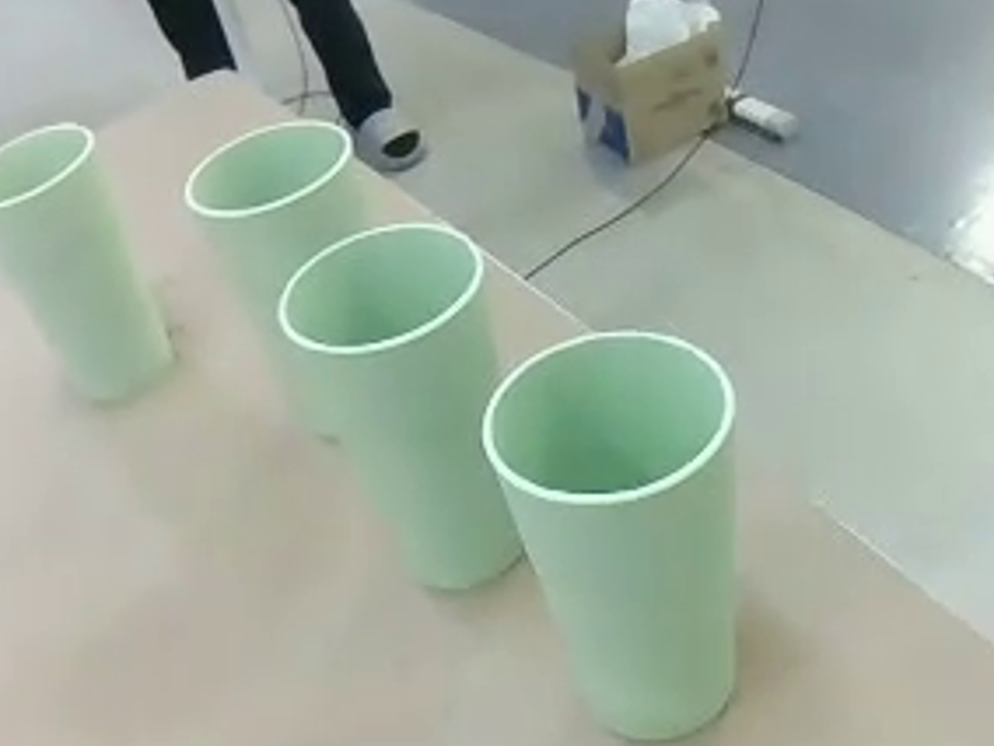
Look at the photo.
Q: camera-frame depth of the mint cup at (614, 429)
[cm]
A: 48.3 centimeters
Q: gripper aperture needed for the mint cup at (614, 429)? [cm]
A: 7.4 centimeters
